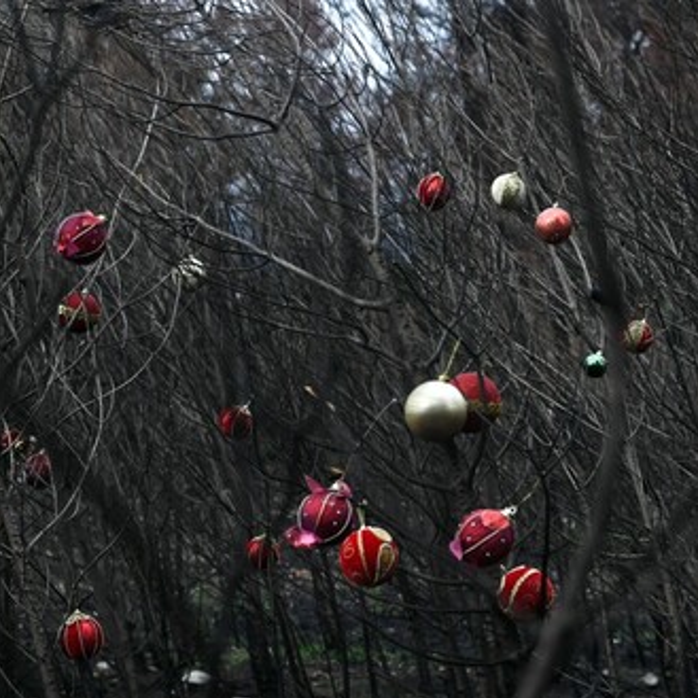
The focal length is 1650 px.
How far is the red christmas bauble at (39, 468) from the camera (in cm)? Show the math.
Edges: (38, 448), (38, 488)
Real size ~ 12.9 cm
Size in pixels = 488 - 448 = 40 px
Distance = focal length * real size / size in pixels = 1650 * 12.9 / 40 = 532.1 cm
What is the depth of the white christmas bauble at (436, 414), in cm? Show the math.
Edges: (403, 410), (468, 410)
Real size ~ 13.2 cm
Size in pixels = 468 - 403 = 65 px
Distance = focal length * real size / size in pixels = 1650 * 13.2 / 65 = 335.1 cm
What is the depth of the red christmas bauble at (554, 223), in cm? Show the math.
Edges: (556, 205), (556, 245)
Real size ~ 11.0 cm
Size in pixels = 245 - 205 = 40 px
Distance = focal length * real size / size in pixels = 1650 * 11.0 / 40 = 453.8 cm
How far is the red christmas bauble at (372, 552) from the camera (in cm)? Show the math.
Edges: (368, 525), (368, 587)
Real size ~ 14.6 cm
Size in pixels = 587 - 525 = 62 px
Distance = focal length * real size / size in pixels = 1650 * 14.6 / 62 = 388.5 cm
